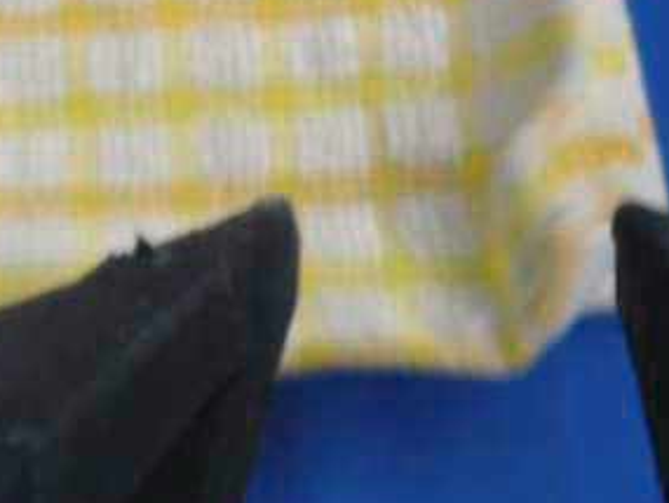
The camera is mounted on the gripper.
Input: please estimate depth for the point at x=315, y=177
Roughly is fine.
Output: around 0.21 metres
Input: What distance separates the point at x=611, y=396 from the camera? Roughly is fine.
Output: around 0.22 metres
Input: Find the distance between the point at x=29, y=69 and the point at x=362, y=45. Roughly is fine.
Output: around 0.05 metres
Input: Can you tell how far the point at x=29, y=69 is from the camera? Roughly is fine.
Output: around 0.21 metres
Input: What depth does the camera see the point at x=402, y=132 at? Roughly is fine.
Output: around 0.21 metres
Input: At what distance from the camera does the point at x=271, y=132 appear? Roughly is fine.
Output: around 0.21 metres
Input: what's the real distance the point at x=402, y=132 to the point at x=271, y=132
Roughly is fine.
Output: around 0.02 metres
